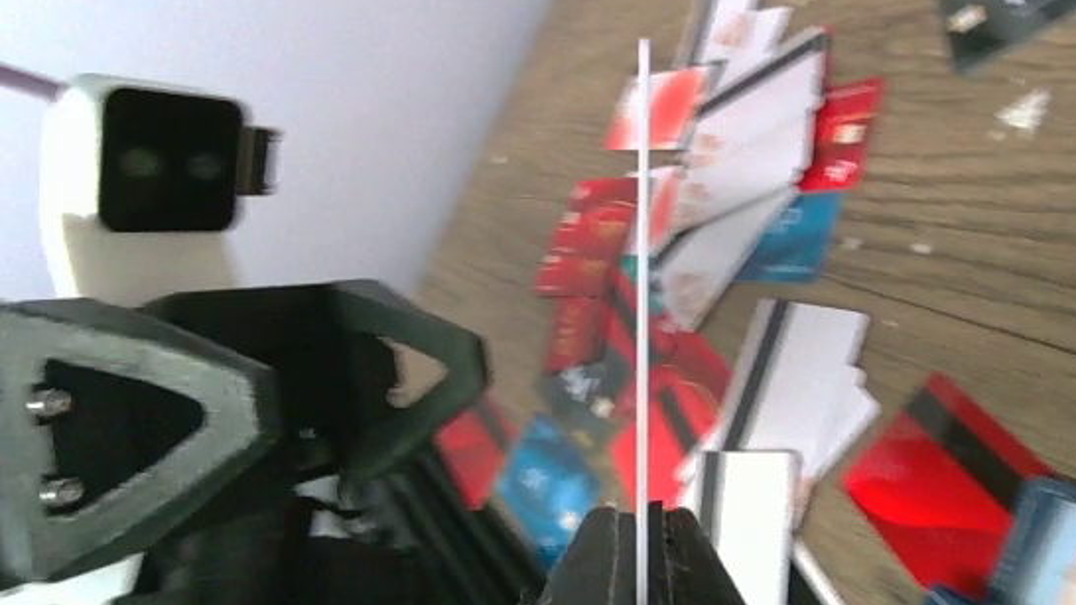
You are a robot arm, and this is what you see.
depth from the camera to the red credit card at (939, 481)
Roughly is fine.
24 centimetres

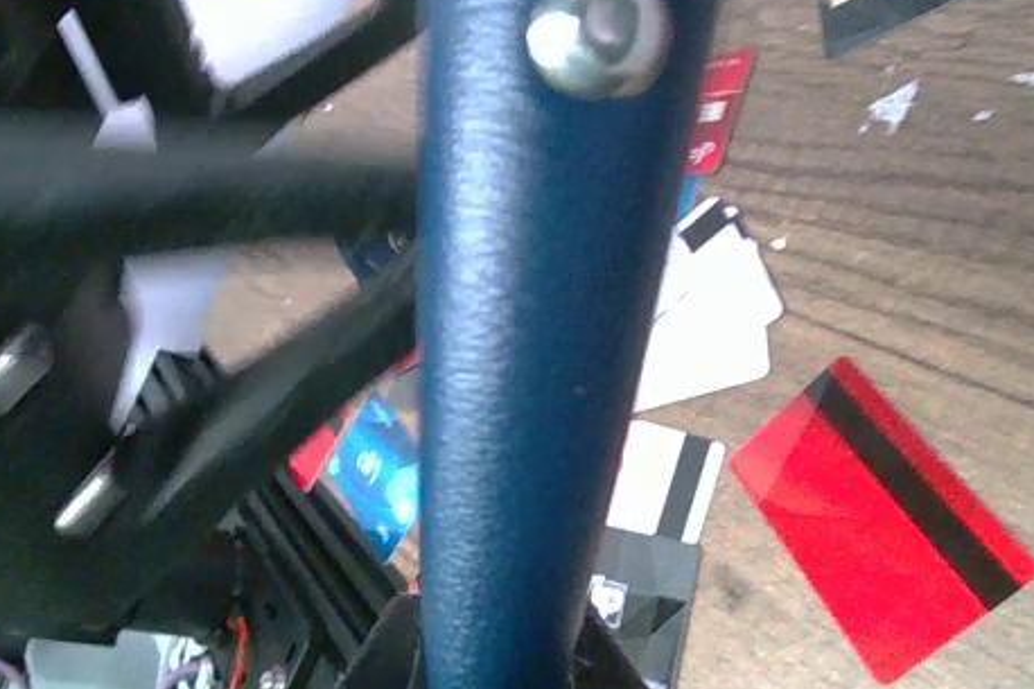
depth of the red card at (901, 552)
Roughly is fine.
25 centimetres

